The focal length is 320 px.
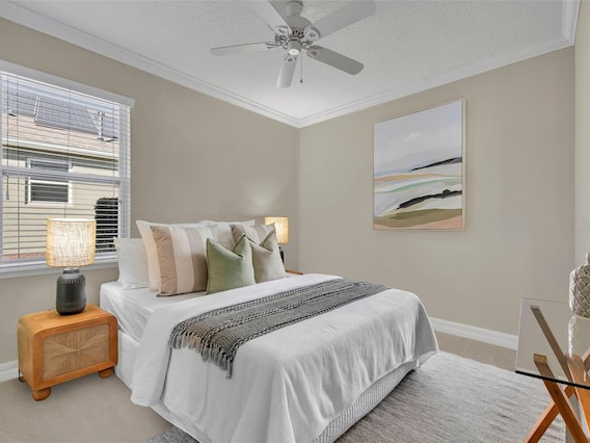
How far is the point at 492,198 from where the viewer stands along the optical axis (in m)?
3.06

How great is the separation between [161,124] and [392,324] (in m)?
2.79

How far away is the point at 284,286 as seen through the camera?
2.42 m

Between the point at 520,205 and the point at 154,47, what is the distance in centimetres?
356

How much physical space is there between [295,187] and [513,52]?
9.36 feet

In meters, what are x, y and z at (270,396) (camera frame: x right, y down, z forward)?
(-0.10, 0.70, 1.27)

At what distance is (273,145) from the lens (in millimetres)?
4372

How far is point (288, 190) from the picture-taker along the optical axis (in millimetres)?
4585

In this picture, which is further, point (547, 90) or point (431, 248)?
point (431, 248)

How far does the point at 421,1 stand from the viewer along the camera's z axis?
222 centimetres

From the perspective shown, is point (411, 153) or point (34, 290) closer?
point (34, 290)

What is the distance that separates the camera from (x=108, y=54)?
2.74 metres

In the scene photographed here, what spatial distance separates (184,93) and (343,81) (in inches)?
67.2

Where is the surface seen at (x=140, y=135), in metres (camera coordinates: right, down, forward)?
(-1.48, -0.82, 2.98)

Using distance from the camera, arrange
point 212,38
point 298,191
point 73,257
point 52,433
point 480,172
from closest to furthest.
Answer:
point 52,433 < point 73,257 < point 212,38 < point 480,172 < point 298,191

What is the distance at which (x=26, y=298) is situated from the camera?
235 centimetres

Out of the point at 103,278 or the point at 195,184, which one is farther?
the point at 195,184

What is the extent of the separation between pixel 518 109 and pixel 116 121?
12.0 ft

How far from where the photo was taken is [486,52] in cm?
289

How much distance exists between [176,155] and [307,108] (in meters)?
1.88

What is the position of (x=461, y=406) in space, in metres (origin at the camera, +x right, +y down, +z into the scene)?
(1.05, 1.16, 2.02)

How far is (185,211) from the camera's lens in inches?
132

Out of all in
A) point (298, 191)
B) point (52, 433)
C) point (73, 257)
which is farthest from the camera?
point (298, 191)
